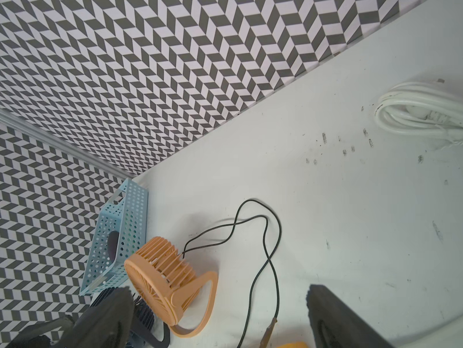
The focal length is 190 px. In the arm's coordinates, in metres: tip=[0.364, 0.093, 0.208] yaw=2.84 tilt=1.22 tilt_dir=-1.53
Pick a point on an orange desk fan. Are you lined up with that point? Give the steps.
Orange desk fan: at (159, 271)
Where the gripper would land if it went straight down: (329, 314)
Offset right in the picture ≈ -0.189 m
Offset up in the picture ≈ 0.050 m
Picture right, in the arm's axes = (cos(yaw), sin(yaw)) = (cos(2.84), sin(2.84)) = (-0.955, 0.297)
Picture up, in the arm's axes = (-sin(yaw), cos(yaw)) = (-0.297, -0.955)
Move = offset right * picture right + offset up * picture up = -0.189 * (-0.955, 0.297) + 0.050 * (-0.297, -0.955) = (0.166, -0.104) m
Goal = tip + move = (0.364, 0.093) + (0.166, -0.104) = (0.530, -0.011) m
Distance to move = sqrt(0.166^2 + (-0.104)^2) = 0.196 m
Lined up (within 0.02 m)? 0.196 >= 0.02, so no
